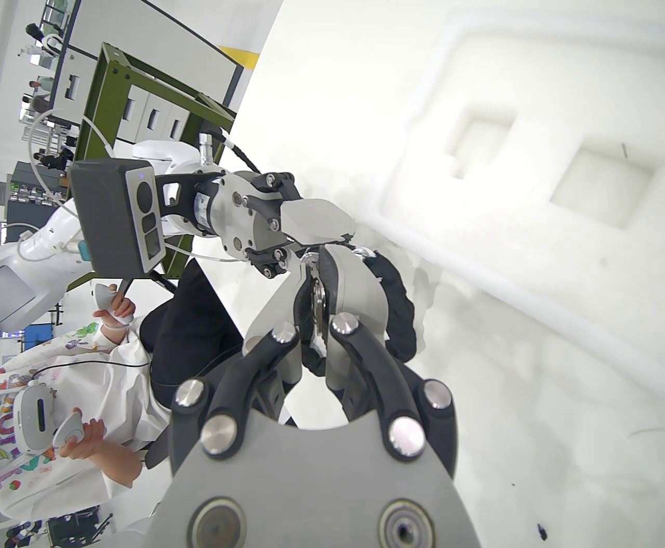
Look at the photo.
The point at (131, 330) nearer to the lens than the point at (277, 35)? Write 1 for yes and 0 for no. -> 0
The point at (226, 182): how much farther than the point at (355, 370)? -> 4.7 inches.
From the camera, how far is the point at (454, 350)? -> 9.1 inches.
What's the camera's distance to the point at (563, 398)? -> 7.0 inches.
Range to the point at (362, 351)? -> 3.1 inches.
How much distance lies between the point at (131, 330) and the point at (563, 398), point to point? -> 37.8 inches.
